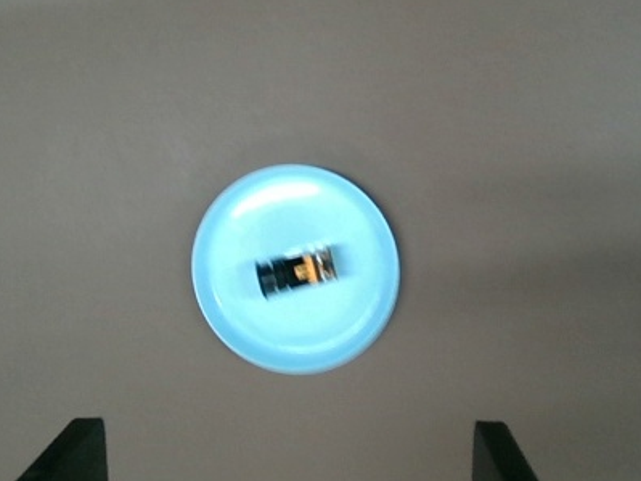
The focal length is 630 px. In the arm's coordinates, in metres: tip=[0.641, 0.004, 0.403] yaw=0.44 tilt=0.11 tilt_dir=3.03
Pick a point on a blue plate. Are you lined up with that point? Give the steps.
Blue plate: at (286, 211)
Where the gripper would land: (359, 274)
Gap right in the image ≈ -0.065 m
Gap up in the image ≈ 0.057 m
Image right, in the arm's axes = (cos(yaw), sin(yaw)) = (cos(0.44), sin(0.44)) = (0.905, 0.426)
Image up, in the arm's axes = (-sin(yaw), cos(yaw)) = (-0.426, 0.905)
Move = gap right × image right + gap up × image up = -0.065 × (0.905, 0.426) + 0.057 × (-0.426, 0.905) = (-0.083, 0.024) m
Target = tip + move = (0.641, 0.004) + (-0.083, 0.024) = (0.558, 0.028) m
Distance to move = √((-0.083)² + 0.024²) = 0.086 m
Lined up (within 0.02 m)? 0.086 ≥ 0.02, so no
